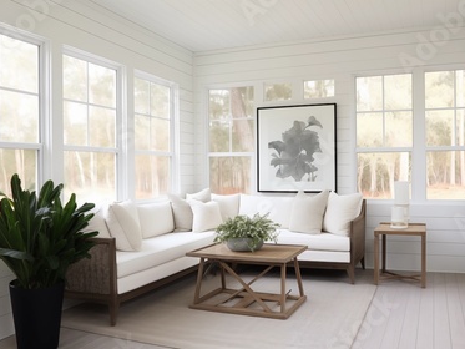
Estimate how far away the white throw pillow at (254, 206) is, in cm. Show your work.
Edges: (239, 205), (266, 205)
Physical size ≈ 34.2 cm
Apparent size = 266 - 239 = 27 px
Focal length ≈ 450 px
Depth = focal length × physical size / apparent size = 450 × 34.2 / 27 = 570.0 cm
